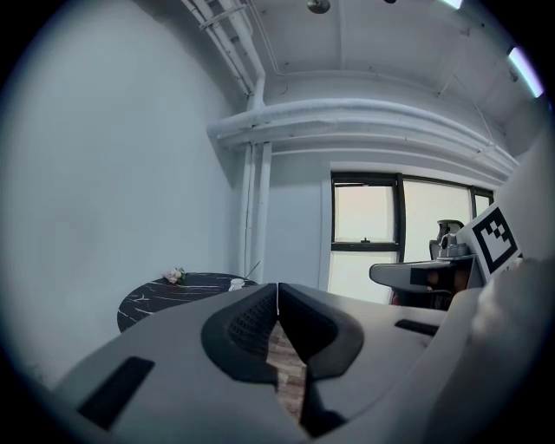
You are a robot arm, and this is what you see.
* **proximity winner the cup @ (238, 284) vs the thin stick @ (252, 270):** cup
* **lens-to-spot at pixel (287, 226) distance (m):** 1.42
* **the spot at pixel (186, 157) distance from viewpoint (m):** 0.92
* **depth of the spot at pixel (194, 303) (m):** 0.06
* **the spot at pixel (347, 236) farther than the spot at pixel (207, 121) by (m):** 0.49
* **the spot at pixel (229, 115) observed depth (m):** 1.38
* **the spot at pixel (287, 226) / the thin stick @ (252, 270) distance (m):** 0.58
